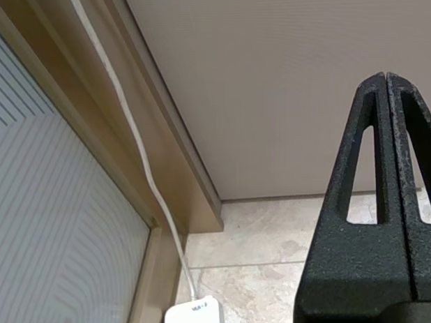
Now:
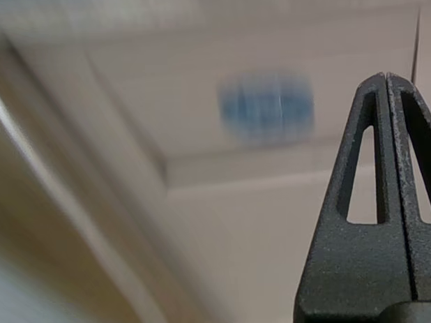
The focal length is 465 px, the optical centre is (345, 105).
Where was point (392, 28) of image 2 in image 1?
out of view
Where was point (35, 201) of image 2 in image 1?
out of view
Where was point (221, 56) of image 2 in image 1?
out of view
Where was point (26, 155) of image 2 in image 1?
out of view
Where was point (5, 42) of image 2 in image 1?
out of view
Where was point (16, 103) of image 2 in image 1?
out of view
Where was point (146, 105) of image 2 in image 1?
out of view
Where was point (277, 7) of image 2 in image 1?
out of view
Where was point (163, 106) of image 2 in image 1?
out of view
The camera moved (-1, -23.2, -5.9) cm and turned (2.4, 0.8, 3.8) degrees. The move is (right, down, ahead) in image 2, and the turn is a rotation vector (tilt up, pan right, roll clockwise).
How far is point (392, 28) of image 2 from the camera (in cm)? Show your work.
Same point in image 1: out of view, so can't triangulate
Depth by eye ≈ 43.2 cm
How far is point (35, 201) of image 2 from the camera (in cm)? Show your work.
Same point in image 1: out of view, so can't triangulate
Depth by eye ≈ 47.7 cm
